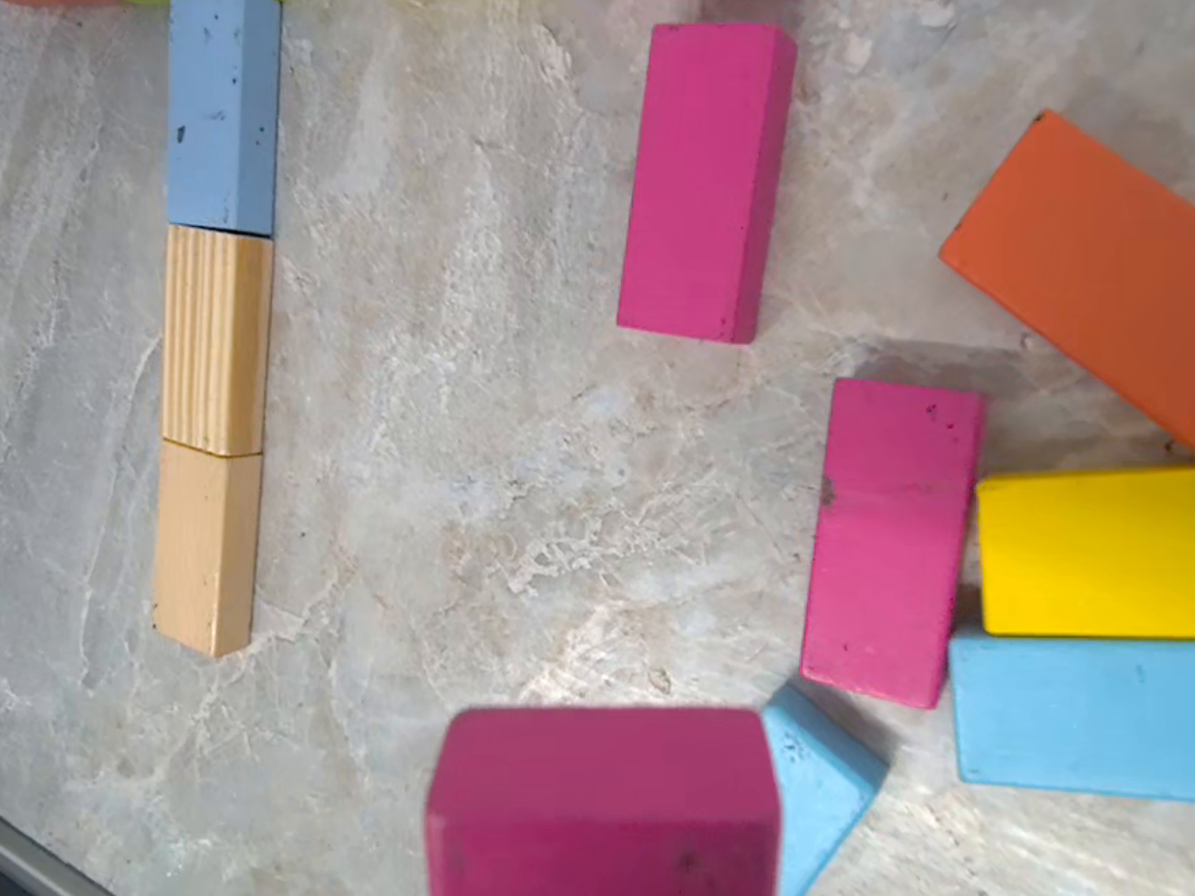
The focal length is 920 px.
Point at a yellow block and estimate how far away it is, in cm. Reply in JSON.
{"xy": [1154, 550], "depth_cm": 16.8}
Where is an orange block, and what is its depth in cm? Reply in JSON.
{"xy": [1109, 266], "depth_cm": 16.6}
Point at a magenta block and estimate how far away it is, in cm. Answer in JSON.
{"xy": [598, 813], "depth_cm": 7.0}
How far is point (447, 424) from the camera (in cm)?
25.1
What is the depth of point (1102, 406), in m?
0.183
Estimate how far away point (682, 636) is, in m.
0.226
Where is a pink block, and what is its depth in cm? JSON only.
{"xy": [898, 460], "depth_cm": 18.6}
